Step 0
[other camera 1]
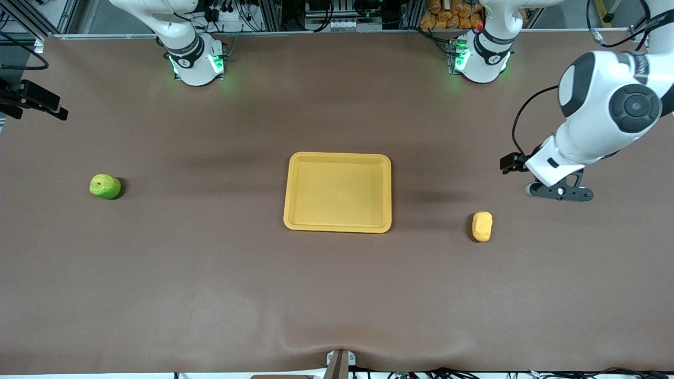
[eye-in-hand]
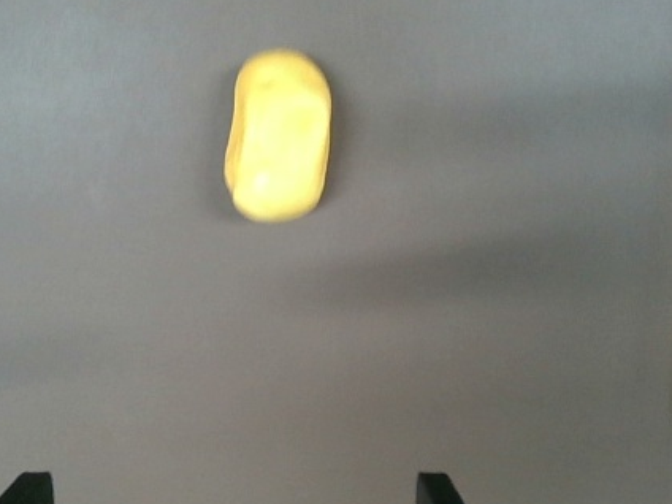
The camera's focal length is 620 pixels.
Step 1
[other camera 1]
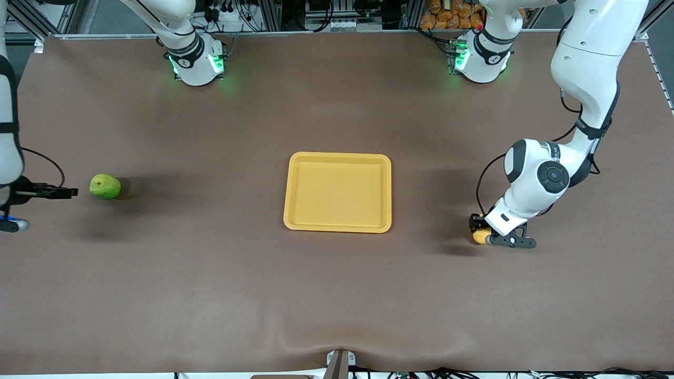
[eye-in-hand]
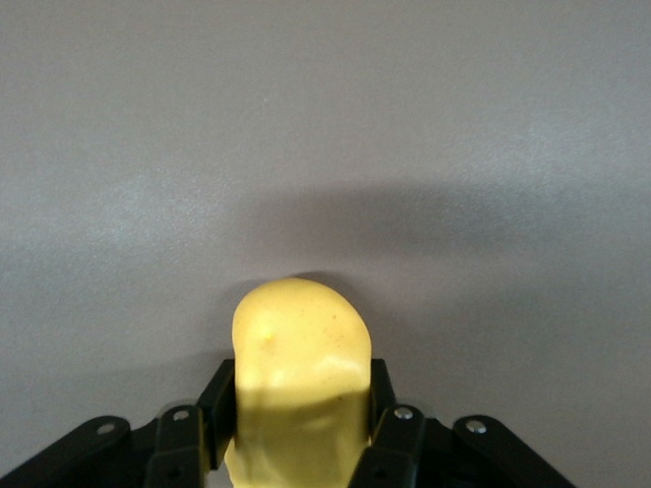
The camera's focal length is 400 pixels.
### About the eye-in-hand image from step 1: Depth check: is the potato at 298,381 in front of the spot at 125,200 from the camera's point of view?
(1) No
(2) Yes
(2) Yes

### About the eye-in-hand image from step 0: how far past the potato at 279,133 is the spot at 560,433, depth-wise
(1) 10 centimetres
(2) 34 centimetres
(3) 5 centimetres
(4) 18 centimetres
(1) 10 centimetres

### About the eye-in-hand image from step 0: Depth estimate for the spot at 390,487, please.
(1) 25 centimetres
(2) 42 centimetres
(2) 42 centimetres

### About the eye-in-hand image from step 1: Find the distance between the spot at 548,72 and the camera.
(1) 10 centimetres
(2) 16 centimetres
(2) 16 centimetres

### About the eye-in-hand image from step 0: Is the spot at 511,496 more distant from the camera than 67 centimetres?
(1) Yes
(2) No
(2) No

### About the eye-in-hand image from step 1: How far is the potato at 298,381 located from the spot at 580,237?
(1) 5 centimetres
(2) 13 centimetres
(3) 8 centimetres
(2) 13 centimetres

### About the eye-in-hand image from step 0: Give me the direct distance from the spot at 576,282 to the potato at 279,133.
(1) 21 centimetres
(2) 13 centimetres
(1) 21 centimetres

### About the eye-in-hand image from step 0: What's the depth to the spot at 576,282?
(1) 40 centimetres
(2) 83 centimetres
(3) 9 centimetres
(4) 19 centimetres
(1) 40 centimetres

